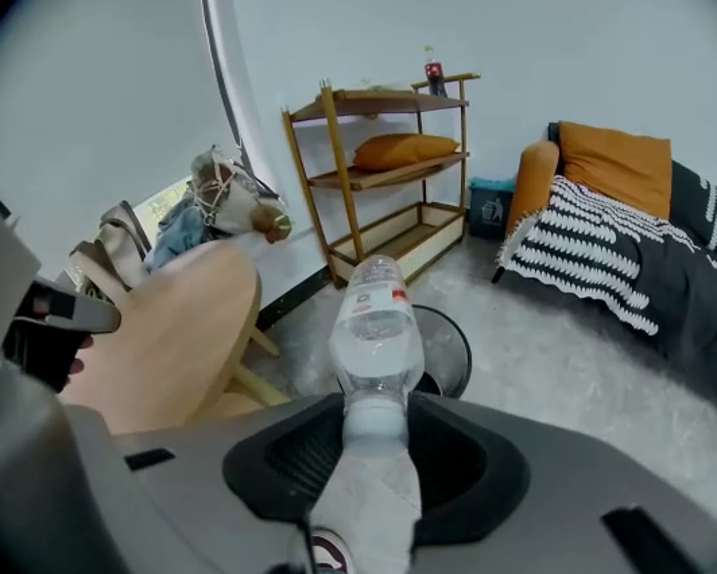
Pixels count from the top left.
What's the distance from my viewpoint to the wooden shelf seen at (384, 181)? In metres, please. 0.518 m
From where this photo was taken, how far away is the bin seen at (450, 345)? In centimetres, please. 37.1 cm
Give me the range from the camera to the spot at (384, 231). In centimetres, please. 101.5 cm
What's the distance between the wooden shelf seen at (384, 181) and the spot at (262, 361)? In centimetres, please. 73.2 cm
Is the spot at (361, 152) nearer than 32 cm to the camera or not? nope
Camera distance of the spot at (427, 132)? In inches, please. 34.7 in
